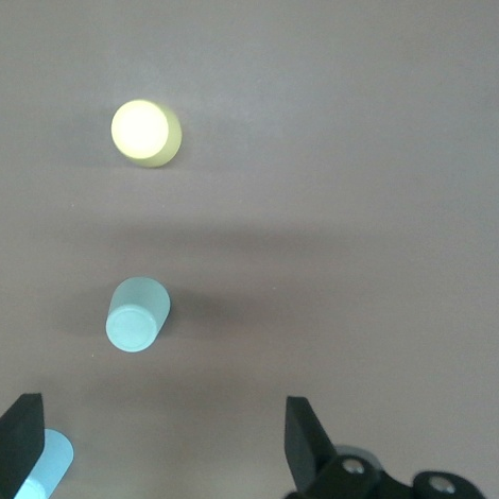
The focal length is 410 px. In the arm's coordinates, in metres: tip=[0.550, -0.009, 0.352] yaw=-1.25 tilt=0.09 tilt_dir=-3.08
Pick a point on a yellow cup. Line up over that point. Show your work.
Yellow cup: pixel (145, 134)
Spot straight below the gripper: (190, 247)
Offset right in the picture ≈ -0.040 m
Offset up in the picture ≈ 0.129 m
Picture right, in the arm's axes = (cos(yaw), sin(yaw)) = (cos(-1.25), sin(-1.25)) = (0.315, -0.949)
Picture up, in the arm's axes = (-sin(yaw), cos(yaw)) = (0.949, 0.315)
Move = offset right × picture right + offset up × picture up = -0.040 × (0.315, -0.949) + 0.129 × (0.949, 0.315) = (0.110, 0.079) m
New position = tip + move = (0.550, -0.009) + (0.110, 0.079) = (0.660, 0.070) m
Distance to move = √(0.110² + 0.079²) = 0.135 m
Lined up before moving (within 0.02 m)? 0.135 ≥ 0.02, so no
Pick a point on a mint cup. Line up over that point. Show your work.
Mint cup: pixel (137, 315)
Spot straight below the gripper: (190, 247)
Offset right in the picture ≈ -0.057 m
Offset up in the picture ≈ -0.060 m
Picture right, in the arm's axes = (cos(yaw), sin(yaw)) = (cos(-1.25), sin(-1.25)) = (0.315, -0.949)
Picture up, in the arm's axes = (-sin(yaw), cos(yaw)) = (0.949, 0.315)
Move = offset right × picture right + offset up × picture up = -0.057 × (0.315, -0.949) + (-0.060) × (0.949, 0.315) = (-0.075, 0.035) m
New position = tip + move = (0.550, -0.009) + (-0.075, 0.035) = (0.475, 0.026) m
Distance to move = √((-0.075)² + 0.035²) = 0.083 m
Lined up before moving (within 0.02 m)? 0.083 ≥ 0.02, so no
